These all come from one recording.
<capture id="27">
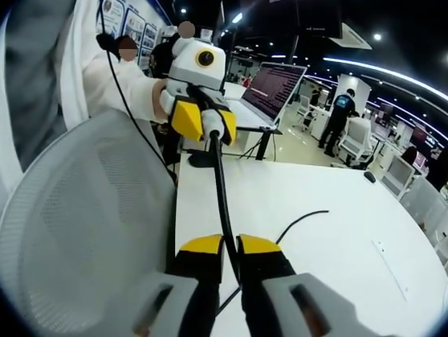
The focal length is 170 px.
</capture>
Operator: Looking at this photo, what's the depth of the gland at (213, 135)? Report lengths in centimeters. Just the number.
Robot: 14.8
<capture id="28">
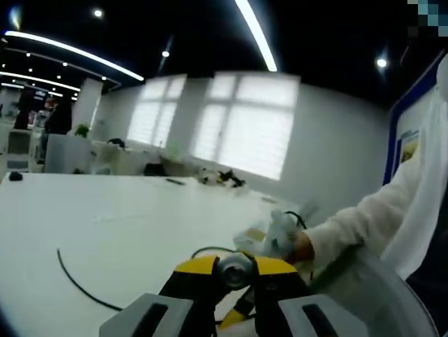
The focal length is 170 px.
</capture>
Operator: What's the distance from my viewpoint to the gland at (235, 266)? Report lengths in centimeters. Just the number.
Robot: 8.7
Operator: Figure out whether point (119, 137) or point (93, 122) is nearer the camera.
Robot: point (119, 137)
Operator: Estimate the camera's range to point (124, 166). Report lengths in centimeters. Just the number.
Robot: 264.2
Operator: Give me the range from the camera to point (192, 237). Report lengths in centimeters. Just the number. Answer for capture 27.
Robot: 31.9
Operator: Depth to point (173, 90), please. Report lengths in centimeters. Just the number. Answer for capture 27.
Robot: 17.9
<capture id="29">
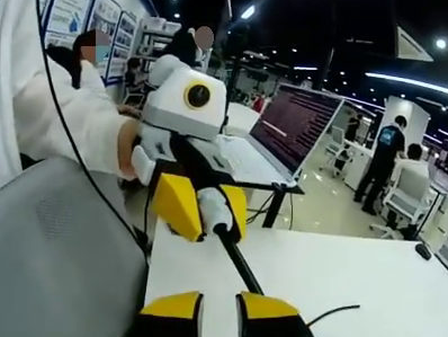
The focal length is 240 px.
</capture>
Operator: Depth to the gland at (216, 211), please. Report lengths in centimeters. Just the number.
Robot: 14.8
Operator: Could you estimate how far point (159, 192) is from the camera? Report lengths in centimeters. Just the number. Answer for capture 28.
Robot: 102.4
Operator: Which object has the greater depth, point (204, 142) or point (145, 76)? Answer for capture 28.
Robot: point (145, 76)
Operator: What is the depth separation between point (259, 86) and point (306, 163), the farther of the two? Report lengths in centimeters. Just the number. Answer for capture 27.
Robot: 177.7
